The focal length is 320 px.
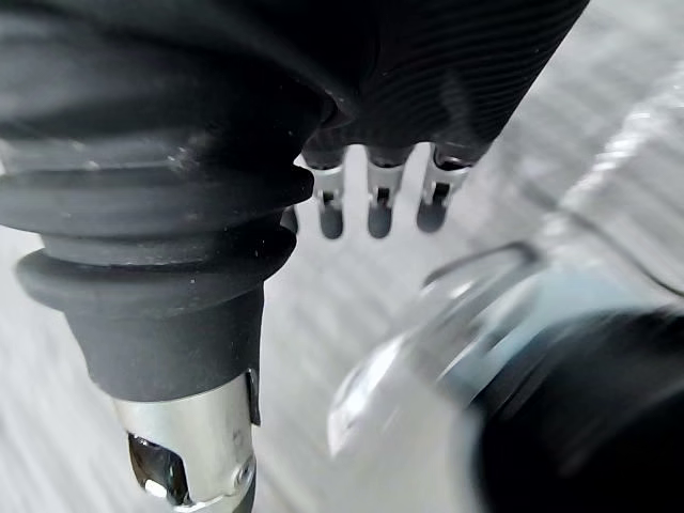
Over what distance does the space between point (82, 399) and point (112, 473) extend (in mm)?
248

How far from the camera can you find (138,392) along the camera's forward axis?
0.066 meters

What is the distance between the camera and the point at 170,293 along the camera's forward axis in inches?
2.21

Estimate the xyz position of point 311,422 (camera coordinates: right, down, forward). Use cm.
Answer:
(-5.4, 32.7, 69.8)

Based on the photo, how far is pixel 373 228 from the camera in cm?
20.2

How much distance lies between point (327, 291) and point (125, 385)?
22.75 inches

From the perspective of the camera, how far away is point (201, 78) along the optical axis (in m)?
0.046

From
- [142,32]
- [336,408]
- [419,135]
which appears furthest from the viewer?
[336,408]

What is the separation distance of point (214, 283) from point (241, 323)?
0.016 m

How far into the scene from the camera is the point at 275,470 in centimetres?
75.2

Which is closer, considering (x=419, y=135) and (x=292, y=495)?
(x=419, y=135)

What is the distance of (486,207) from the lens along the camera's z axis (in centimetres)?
56.2

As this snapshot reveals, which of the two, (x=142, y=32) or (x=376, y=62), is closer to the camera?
(x=142, y=32)

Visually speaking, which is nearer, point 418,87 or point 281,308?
point 418,87

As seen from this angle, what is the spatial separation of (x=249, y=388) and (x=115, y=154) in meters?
0.057

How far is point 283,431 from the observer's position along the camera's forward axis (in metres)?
0.727

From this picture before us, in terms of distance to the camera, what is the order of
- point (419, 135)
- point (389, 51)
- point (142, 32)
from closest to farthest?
point (142, 32)
point (389, 51)
point (419, 135)

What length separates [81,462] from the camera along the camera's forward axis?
103.5 cm

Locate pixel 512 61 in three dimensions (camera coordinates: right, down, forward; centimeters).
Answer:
(3.7, -4.4, 6.8)

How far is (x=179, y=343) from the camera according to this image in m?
0.064

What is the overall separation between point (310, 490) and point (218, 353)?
81.0cm

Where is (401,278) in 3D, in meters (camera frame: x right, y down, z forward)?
(0.118, 0.014, 0.593)

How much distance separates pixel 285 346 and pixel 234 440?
2.078 ft
